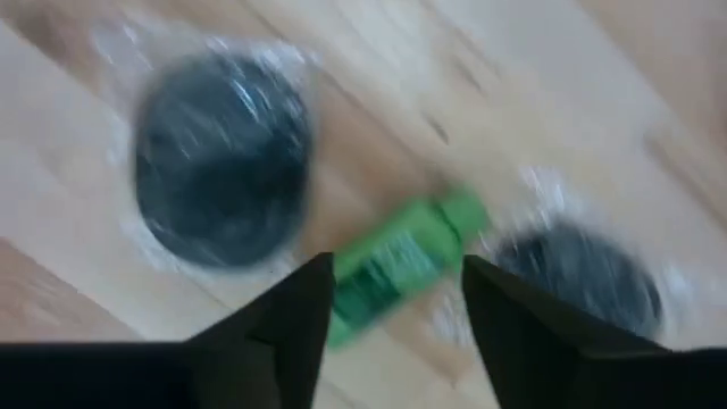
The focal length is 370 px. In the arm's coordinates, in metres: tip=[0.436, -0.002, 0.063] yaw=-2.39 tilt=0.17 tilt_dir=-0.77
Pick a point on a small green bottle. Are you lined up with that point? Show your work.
Small green bottle: at (394, 261)
Going straight down, the gripper lands at: (389, 229)
Offset right in the image: about 0.003 m
Offset up in the image: about -0.013 m
Image right, in the arm's axes = (cos(yaw), sin(yaw)) = (cos(-2.39), sin(-2.39)) = (-0.731, -0.683)
Image up, in the arm's axes = (-sin(yaw), cos(yaw)) = (0.683, -0.731)
Move = offset right * image right + offset up * image up = 0.003 * (-0.731, -0.683) + (-0.013) * (0.683, -0.731) = (-0.011, 0.007) m
Goal = tip + move = (0.436, -0.002) + (-0.011, 0.007) = (0.425, 0.005) m
Length of the move = sqrt((-0.011)^2 + 0.007^2) = 0.013 m
Lined up (within 0.02 m)? 0.013 < 0.02, so yes
